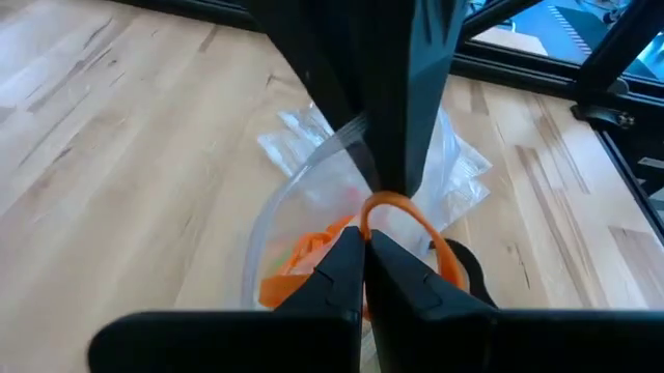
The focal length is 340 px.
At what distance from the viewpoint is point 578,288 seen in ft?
0.881

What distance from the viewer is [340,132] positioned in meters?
0.087

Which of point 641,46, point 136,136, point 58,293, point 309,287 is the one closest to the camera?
point 309,287

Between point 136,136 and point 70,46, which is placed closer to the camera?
point 136,136

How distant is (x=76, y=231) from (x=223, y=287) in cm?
11.0

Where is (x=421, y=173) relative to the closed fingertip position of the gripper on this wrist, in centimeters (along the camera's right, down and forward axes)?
(1.4, -2.3, -1.7)

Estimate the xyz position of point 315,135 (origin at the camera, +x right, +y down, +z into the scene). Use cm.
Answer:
(-1.8, -5.3, 32.8)

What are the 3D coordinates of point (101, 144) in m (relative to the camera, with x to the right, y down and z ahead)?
(-0.195, -0.038, 0.279)

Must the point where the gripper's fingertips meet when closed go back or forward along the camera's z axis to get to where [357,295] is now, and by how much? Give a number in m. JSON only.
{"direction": "back", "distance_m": 0.045}

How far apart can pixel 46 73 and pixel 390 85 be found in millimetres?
393

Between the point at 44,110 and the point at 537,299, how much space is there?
0.441m

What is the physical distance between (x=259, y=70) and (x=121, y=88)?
0.140 meters

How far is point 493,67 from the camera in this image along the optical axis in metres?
0.444

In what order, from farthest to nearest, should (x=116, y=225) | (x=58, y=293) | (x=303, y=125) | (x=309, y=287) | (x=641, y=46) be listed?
(x=641, y=46) > (x=303, y=125) > (x=116, y=225) > (x=58, y=293) > (x=309, y=287)

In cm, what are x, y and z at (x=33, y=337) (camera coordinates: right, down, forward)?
(-16.9, 8.3, 18.7)

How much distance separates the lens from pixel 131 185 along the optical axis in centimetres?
25.9

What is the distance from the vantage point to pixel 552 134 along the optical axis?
15.89 inches

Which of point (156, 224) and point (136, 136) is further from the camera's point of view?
point (136, 136)

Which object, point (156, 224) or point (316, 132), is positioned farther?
point (316, 132)

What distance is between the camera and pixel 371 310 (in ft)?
0.293

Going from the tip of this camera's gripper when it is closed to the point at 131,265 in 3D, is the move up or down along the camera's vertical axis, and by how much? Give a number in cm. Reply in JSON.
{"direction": "down", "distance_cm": 3.2}

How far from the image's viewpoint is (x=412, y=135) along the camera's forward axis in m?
0.079

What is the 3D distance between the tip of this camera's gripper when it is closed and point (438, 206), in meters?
0.205

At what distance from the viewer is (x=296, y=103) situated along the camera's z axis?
35.6cm

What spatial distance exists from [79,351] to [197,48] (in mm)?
329

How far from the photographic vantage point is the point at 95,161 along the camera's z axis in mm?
268

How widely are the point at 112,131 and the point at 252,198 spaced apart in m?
0.141
